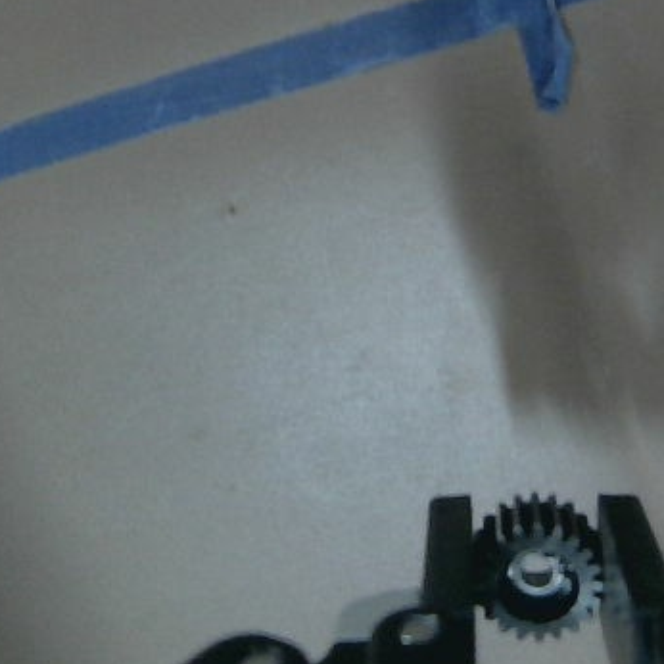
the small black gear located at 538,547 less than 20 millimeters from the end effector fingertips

yes

